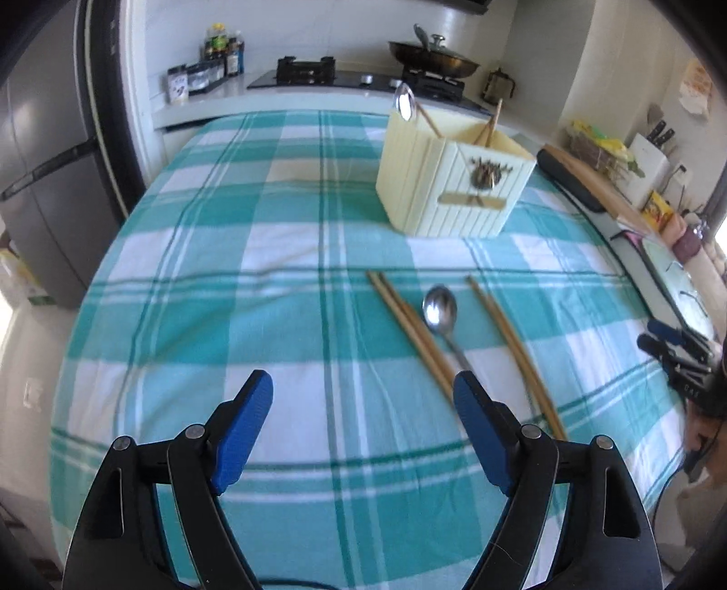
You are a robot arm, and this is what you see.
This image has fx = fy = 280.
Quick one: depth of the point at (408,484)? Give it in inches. 6.4 inches
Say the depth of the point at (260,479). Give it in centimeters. 15.2 centimeters
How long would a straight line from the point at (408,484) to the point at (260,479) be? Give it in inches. 4.0 inches
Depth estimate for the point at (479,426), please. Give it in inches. 3.3 inches
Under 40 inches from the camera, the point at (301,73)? yes
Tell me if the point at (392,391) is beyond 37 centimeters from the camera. no
